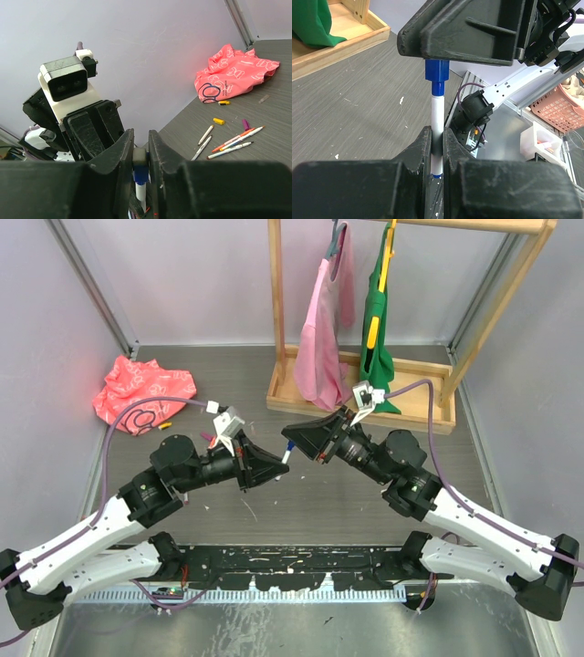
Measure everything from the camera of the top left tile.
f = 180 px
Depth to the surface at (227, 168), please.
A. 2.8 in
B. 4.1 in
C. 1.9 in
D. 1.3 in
D. 1.3 in

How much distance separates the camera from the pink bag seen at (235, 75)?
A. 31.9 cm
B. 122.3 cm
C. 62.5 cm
C. 62.5 cm

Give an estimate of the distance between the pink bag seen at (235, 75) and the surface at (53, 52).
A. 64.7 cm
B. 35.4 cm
A. 64.7 cm

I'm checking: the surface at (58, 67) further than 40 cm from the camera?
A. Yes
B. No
B. No

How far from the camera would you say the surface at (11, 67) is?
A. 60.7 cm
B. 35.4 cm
A. 60.7 cm

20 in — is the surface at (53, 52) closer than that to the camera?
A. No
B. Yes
A. No

